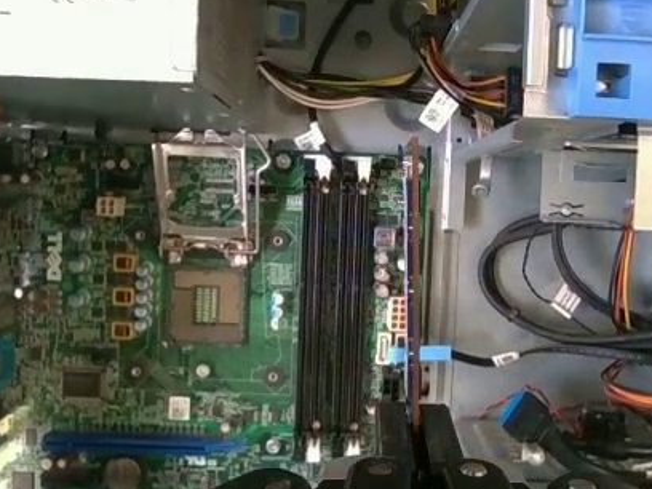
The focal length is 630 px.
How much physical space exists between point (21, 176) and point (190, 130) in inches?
4.02

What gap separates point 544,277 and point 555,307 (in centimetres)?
2.0

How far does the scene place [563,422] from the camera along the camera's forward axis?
35.0 centimetres

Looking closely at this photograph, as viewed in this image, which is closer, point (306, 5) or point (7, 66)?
point (7, 66)

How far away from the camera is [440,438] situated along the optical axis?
0.14 meters

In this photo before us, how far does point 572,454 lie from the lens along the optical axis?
28.7 centimetres

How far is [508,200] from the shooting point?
1.171 ft

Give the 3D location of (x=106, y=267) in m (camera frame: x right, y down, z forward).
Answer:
(-0.119, 0.012, 0.354)

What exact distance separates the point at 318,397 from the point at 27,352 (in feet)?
0.53

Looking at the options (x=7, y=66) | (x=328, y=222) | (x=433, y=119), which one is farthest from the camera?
(x=328, y=222)

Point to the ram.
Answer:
[414,269]

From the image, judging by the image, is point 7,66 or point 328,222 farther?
point 328,222

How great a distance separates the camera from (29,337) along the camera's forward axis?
35.9 cm

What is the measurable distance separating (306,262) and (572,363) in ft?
0.55

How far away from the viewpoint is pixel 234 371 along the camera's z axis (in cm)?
35.6

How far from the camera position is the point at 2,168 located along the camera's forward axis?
1.118 ft

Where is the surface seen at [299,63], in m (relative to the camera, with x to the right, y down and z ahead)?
(-0.014, -0.101, 0.352)

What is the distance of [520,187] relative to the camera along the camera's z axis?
356mm
